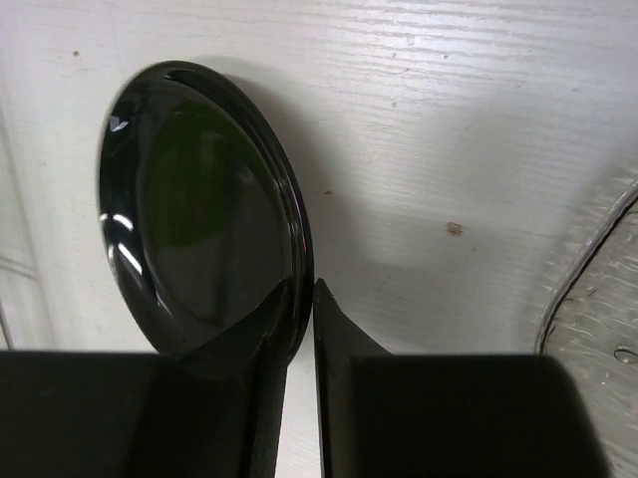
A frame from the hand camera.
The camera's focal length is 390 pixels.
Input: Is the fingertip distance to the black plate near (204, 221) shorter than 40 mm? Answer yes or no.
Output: No.
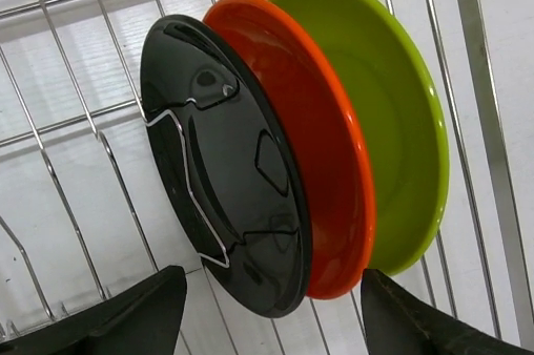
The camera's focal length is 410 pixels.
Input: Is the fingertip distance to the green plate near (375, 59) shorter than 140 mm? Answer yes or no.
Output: Yes.
